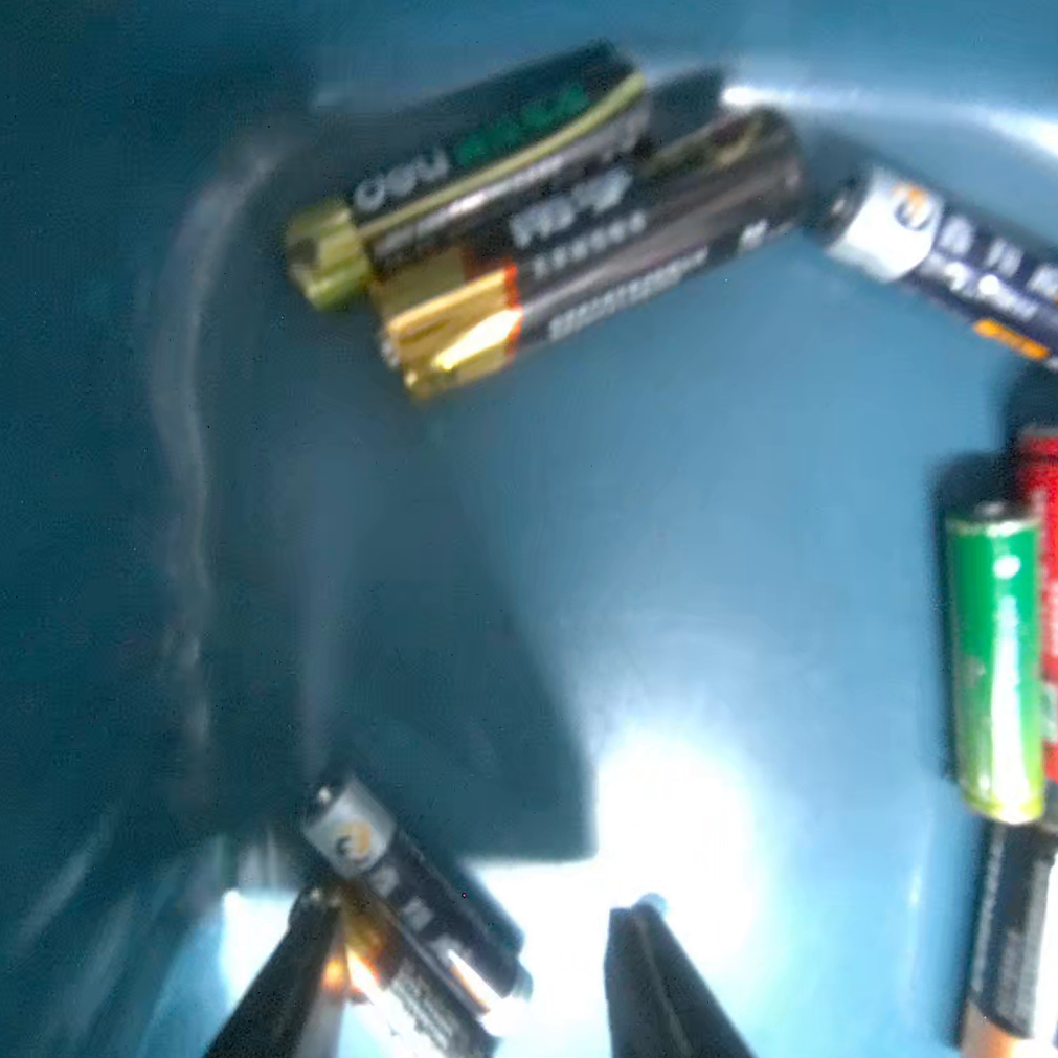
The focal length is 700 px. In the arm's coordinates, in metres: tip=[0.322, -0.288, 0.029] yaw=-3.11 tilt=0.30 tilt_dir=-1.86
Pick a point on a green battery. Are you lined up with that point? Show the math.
Green battery: at (991, 536)
Where the gripper would land: (494, 889)
Offset right in the image ≈ 0.064 m
Offset up in the image ≈ 0.050 m
Image right, in the arm's axes = (cos(yaw), sin(yaw)) = (cos(-3.11), sin(-3.11)) = (-1.000, -0.032)
Image up, in the arm's axes = (-sin(yaw), cos(yaw)) = (0.032, -1.000)
Move = offset right · image right + offset up · image up = 0.064 · (-1.000, -0.032) + 0.050 · (0.032, -1.000) = (-0.062, -0.052) m
Target = tip + move = (0.322, -0.288) + (-0.062, -0.052) = (0.260, -0.340) m
Distance to move = √((-0.062)² + (-0.052)²) = 0.081 m
Lined up (within 0.02 m)? 0.081 ≥ 0.02, so no
